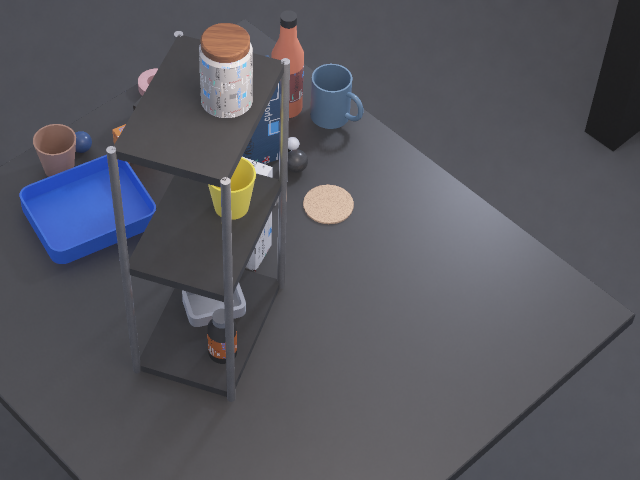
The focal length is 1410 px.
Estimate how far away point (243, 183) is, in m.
2.176
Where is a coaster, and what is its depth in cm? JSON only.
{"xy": [328, 204], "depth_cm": 255.0}
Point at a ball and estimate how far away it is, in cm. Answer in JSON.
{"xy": [297, 161], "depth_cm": 257.0}
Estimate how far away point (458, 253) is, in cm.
249.4
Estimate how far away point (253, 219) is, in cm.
217.1
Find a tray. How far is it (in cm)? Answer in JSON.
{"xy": [84, 209], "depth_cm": 252.5}
